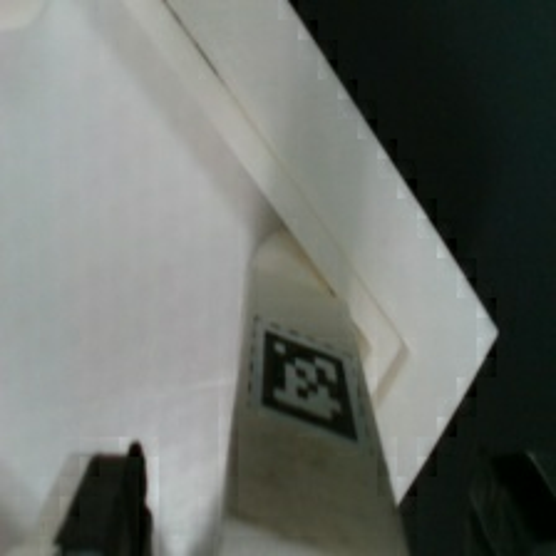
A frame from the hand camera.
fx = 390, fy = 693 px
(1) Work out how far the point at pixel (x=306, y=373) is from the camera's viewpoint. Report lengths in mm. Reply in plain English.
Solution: The depth of the point at pixel (x=306, y=373) is 91 mm.
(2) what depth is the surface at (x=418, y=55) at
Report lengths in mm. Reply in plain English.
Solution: Relative to the camera, the surface at (x=418, y=55) sits at a depth of 134 mm.
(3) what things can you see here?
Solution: white piece with a square marker, white surface with a raised edge, black gripper fingers
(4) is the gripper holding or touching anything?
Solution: can't tell for sure, but a pale tagged piece is between the fingers
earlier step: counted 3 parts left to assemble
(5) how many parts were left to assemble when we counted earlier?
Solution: 3 parts
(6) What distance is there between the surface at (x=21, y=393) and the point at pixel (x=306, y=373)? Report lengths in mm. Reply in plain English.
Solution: The direct distance between the surface at (x=21, y=393) and the point at pixel (x=306, y=373) works out to 127 mm.
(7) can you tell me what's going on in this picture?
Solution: a close, blurry view of a pale piece with a black and white square marker, sitting near the corner of a white edged surface against a dark background.
